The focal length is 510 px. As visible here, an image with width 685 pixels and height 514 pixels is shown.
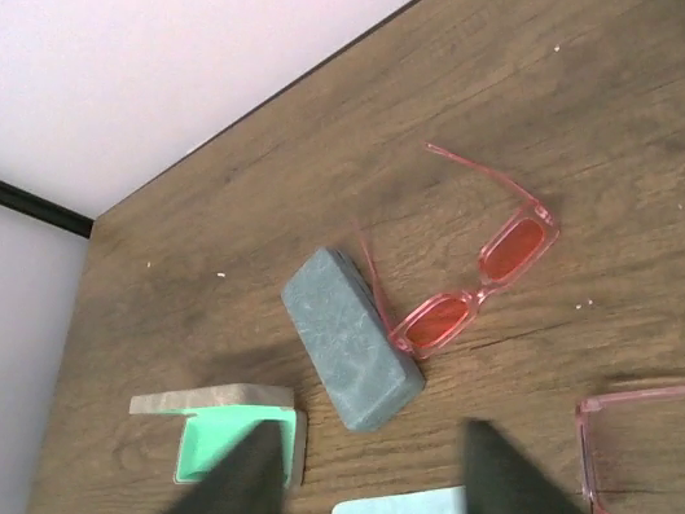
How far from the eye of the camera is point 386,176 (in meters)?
0.491

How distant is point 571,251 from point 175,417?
45.0cm

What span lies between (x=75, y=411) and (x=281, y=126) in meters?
0.492

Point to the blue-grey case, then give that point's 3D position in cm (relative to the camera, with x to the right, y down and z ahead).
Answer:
[347,338], at (0.4, 6.5, 40.3)

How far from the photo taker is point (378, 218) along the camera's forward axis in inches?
18.85

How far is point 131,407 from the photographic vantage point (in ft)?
1.569

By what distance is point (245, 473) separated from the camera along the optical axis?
7.4 centimetres

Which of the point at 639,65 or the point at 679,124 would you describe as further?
the point at 639,65

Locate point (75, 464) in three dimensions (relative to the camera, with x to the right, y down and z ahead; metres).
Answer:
(-0.349, 0.272, 0.667)

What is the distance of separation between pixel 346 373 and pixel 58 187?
72.6 centimetres

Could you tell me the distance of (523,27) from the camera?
1.470 ft

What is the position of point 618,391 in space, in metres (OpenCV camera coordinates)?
(0.168, 0.082, 0.297)

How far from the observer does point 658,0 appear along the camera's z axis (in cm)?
37.2

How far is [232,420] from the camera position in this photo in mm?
500

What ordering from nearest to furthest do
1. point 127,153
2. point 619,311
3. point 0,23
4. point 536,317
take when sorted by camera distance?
point 619,311 → point 536,317 → point 0,23 → point 127,153

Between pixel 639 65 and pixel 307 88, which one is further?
pixel 307 88

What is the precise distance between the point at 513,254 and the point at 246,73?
0.465 meters

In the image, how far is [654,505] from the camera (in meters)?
0.265
